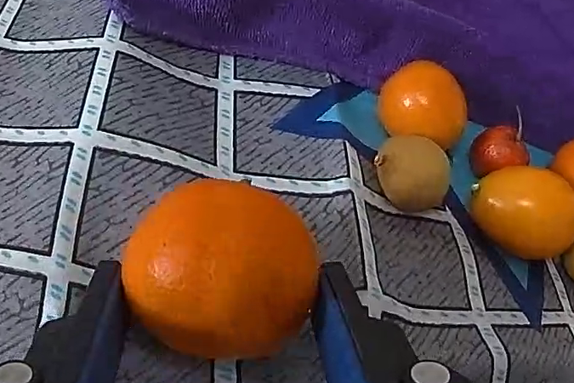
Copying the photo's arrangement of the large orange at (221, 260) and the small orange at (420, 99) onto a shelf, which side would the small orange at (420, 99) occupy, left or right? right
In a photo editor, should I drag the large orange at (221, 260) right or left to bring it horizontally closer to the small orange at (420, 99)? right
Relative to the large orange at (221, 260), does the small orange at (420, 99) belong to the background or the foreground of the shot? the background
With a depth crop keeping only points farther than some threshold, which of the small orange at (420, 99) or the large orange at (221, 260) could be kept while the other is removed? the small orange
